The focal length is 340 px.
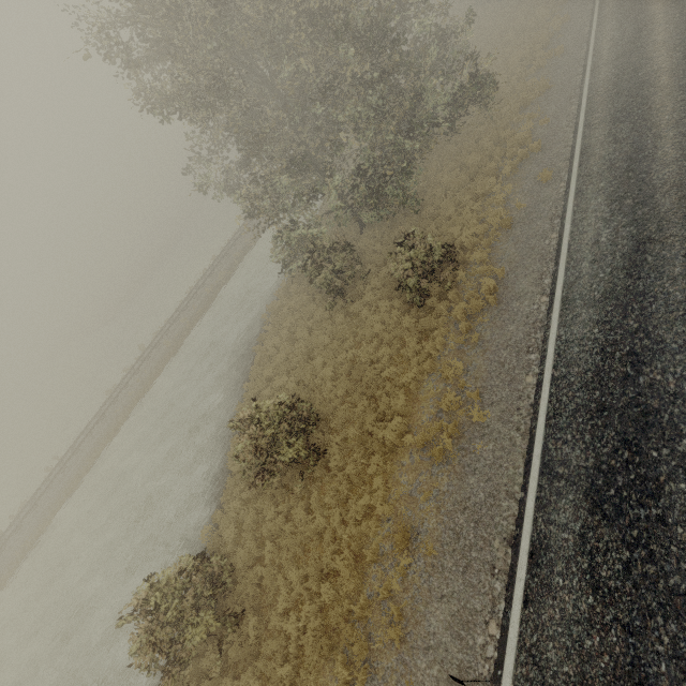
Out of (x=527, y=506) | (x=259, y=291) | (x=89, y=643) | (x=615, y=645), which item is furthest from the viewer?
(x=259, y=291)

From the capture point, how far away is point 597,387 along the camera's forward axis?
8352mm

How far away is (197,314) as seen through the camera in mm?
30766

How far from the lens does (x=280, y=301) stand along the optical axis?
21719 mm

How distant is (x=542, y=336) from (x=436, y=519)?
607 cm

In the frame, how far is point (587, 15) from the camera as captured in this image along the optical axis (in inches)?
821

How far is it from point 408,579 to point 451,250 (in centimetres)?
1136

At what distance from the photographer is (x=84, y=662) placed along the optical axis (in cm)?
1395

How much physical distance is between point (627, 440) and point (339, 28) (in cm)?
1681

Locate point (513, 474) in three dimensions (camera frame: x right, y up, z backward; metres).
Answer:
(4.23, -3.24, -8.48)

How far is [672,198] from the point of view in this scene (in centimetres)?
1010

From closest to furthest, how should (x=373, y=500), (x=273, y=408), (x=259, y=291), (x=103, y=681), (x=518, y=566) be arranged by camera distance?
(x=518, y=566) → (x=373, y=500) → (x=273, y=408) → (x=103, y=681) → (x=259, y=291)

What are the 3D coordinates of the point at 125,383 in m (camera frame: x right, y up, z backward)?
(-18.22, -3.37, -28.80)

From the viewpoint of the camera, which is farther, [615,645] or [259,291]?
[259,291]

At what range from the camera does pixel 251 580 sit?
1087 cm

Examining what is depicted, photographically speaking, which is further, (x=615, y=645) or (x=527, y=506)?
(x=527, y=506)

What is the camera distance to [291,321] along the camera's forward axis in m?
19.6

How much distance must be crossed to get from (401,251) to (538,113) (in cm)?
1230

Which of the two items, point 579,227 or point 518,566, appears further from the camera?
point 579,227

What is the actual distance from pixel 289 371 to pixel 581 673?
13901 millimetres

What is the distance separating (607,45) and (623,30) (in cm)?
98

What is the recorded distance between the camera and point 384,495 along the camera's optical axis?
33.4 ft
